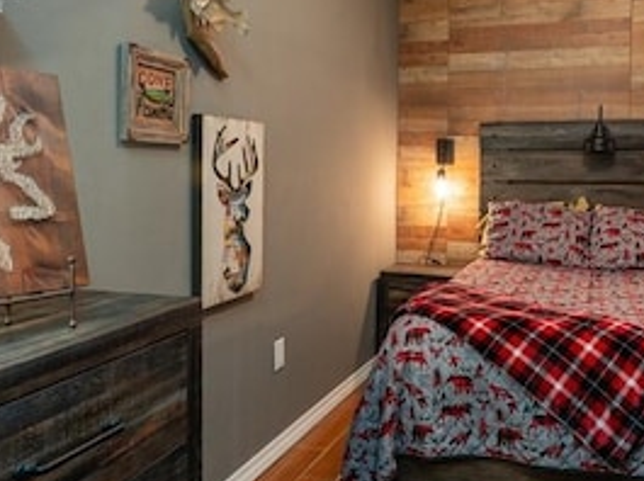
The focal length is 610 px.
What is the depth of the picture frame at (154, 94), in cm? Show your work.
Edges: (151, 48), (151, 145)
True span ≈ 29.7 cm
Apparent span = 145 − 48 = 97 px
Depth = focal length × true span / apparent span = 610 × 29.7 / 97 = 186.8 cm
